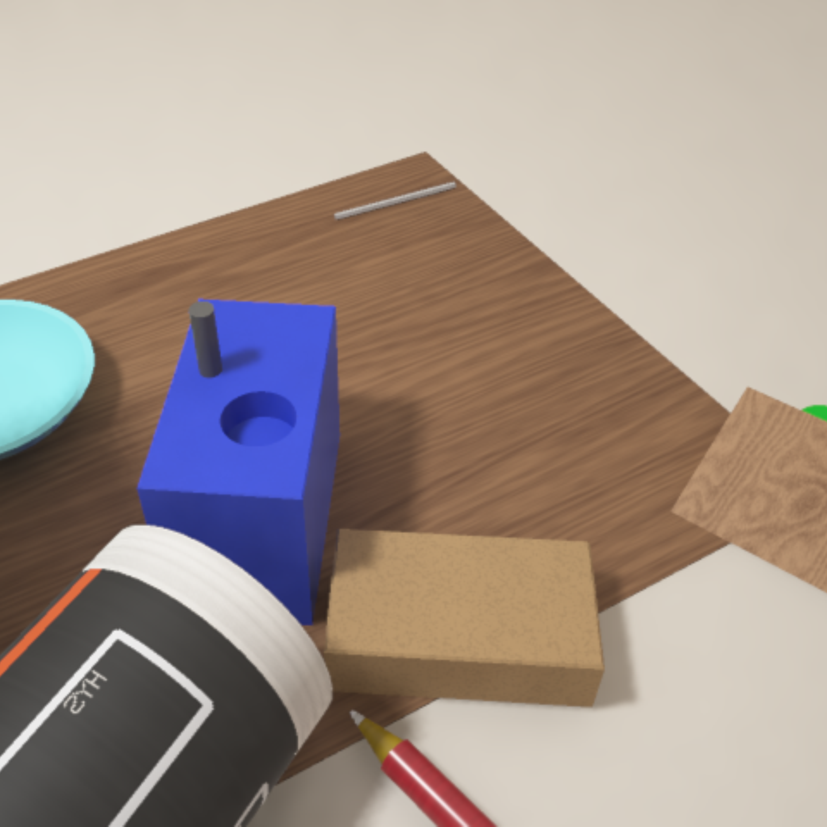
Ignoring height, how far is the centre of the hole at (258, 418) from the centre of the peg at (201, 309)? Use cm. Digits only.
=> 2.5
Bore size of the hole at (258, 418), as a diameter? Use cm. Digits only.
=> 2.1
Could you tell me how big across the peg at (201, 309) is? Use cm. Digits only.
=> 0.7
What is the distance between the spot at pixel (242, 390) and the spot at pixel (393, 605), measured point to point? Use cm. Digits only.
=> 7.4
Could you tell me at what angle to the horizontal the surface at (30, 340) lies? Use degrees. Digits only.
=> 42
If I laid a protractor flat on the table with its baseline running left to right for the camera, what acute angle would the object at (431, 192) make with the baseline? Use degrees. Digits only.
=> 27
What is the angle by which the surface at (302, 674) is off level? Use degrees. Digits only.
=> 65
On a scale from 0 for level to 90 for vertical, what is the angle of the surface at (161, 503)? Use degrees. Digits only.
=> 90
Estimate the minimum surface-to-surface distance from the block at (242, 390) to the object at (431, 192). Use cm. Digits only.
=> 13.0
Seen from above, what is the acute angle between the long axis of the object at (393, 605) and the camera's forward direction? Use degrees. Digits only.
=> 90
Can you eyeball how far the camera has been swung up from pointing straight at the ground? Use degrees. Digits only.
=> 45
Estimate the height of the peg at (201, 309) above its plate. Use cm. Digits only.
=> 2.3
